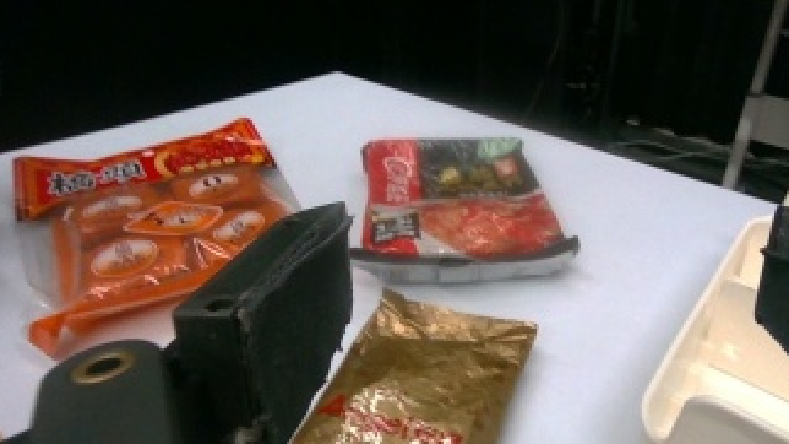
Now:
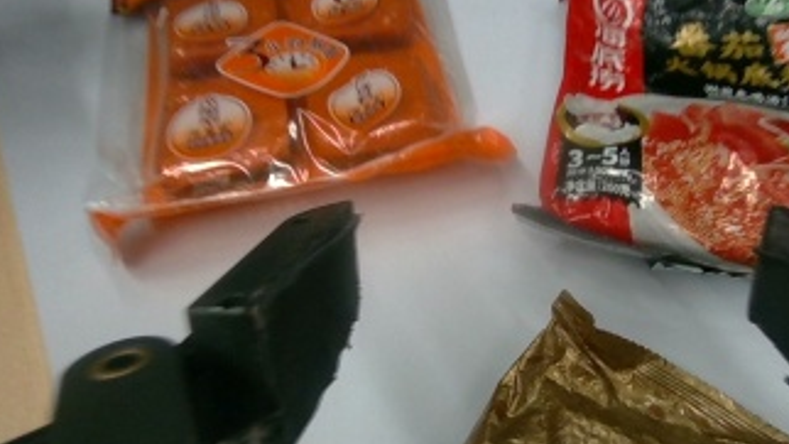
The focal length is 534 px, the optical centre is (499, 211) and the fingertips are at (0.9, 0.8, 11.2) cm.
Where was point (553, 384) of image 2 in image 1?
[387, 338]
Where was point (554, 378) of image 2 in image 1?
[388, 336]
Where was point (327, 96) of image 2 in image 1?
[211, 232]
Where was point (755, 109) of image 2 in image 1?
[489, 198]
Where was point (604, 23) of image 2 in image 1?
[392, 174]
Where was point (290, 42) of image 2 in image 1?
[176, 211]
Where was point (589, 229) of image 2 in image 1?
[393, 255]
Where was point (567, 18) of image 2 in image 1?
[368, 174]
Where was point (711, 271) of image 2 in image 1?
[470, 262]
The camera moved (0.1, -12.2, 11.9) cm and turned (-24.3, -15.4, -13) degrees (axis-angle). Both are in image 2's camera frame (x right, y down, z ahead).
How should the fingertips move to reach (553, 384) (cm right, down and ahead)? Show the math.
Match in image 1: (387, 338)
Lens distortion: small
Corrected for the turn = (387, 338) rotated by (24.3, 15.4, 13) degrees = (534, 97)
Shift in y = 97 − 384 = -287 px
Pixels from centre = 97 − 211 = -114 px
Depth = (focal length × move down − pixels from centre × move ahead) / shift = (534 × (-12.2) − (-114) × 11.9) / (-287) = (-6514.8 − (-1356.6)) / (-287) = -5158.2 / (-287) = 18.0 cm
Right of the camera = (x − centre x) × depth / focal length = (553 − 499) × 18.0 / 534 = 1.8 cm
Down from the camera = (y − centre y) × depth / focal length = (384 − 211) × 18.0 / 534 = 5.8 cm
From the fingertips = (right, down, depth) − fingertips = (1.8, 5.8, 18.0) − (0.9, 0.8, 11.2) = (0.9, 5.0, 6.8) cm
Would closing now pinch that exact spot? no
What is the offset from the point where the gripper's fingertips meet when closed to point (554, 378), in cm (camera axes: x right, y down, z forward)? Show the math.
Match in image 1: (388, 336)
Lens distortion: small
Corrected for the turn = (388, 336) rotated by (24.3, 15.4, 13) degrees = (535, 95)
Shift in y = 95 − 378 = -283 px
Pixels from centre = 95 − 211 = -116 px
Depth = (focal length × move down − pixels from centre × move ahead) / shift = (534 × (-12.2) − (-116) × 11.9) / (-283) = (-6514.8 − (-1380.4)) / (-283) = -5134.4 / (-283) = 18.1 cm
Right of the camera = (x − centre x) × depth / focal length = (554 − 499) × 18.1 / 534 = 1.9 cm
Down from the camera = (y − centre y) × depth / focal length = (378 − 211) × 18.1 / 534 = 5.7 cm
From the fingertips = (right, down, depth) − fingertips = (1.9, 5.7, 18.1) − (0.9, 0.8, 11.2) = (1.0, 4.9, 6.9) cm
Would closing now pinch that exact spot? no
